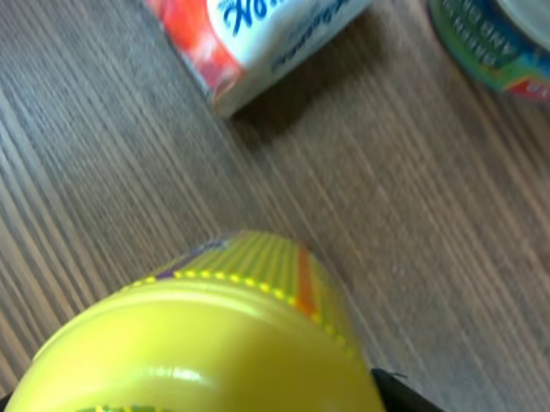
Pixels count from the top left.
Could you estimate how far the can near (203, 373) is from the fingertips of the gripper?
0.047 meters.
